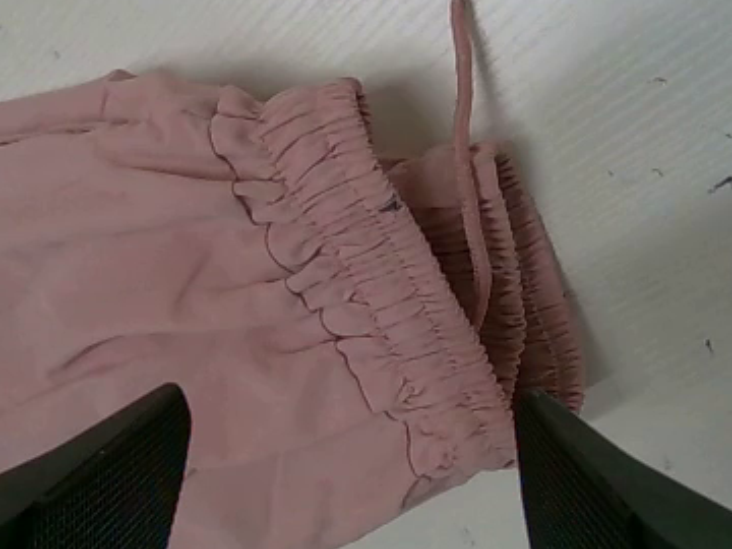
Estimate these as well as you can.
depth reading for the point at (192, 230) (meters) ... 0.263
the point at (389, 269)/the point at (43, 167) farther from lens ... point at (43, 167)
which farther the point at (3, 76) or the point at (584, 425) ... point at (3, 76)
